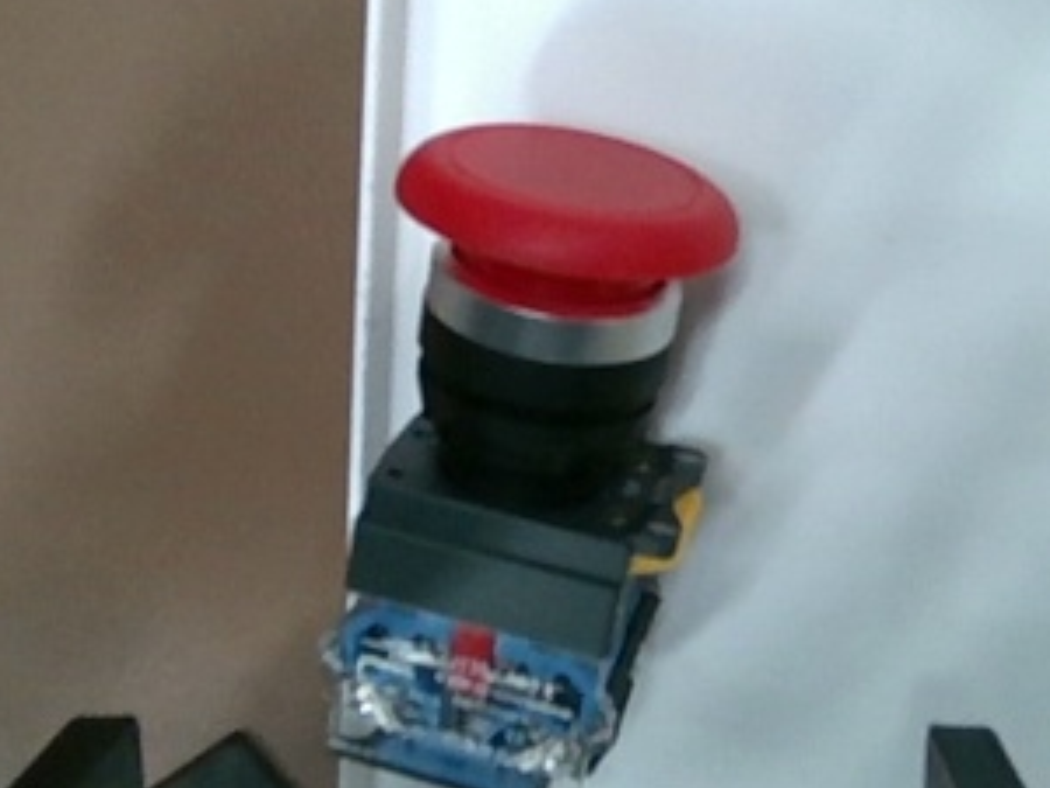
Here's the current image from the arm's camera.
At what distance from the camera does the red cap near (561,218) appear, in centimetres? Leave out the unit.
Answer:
18.6
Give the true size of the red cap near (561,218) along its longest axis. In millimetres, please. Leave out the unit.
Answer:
49
